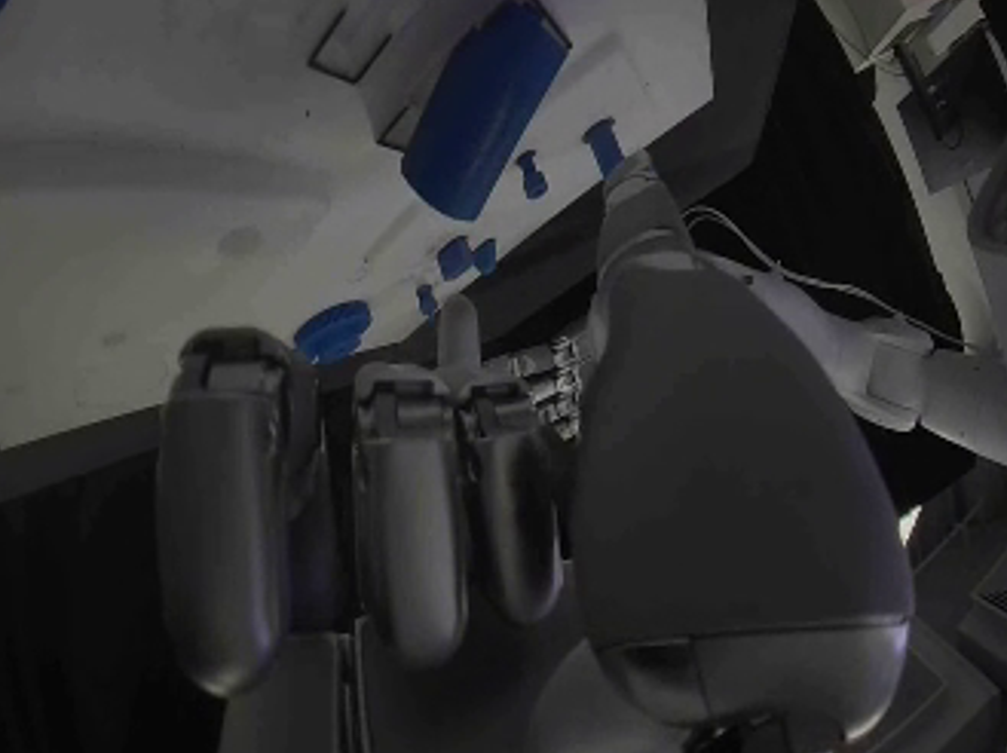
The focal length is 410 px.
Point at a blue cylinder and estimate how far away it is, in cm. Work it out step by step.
Position in the image: (497, 81)
Opposite edges: (440, 79), (524, 124)
Span in pixels = √((524 - 440)² + (124 - 79)²) = 95 px
Real span ≈ 2.9 cm
Distance from the camera = focal length × real span / span in pixels = 410 × 2.9 / 95 = 12.5 cm
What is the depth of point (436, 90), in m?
0.121
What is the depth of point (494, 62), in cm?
11.2
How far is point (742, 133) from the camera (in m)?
0.453
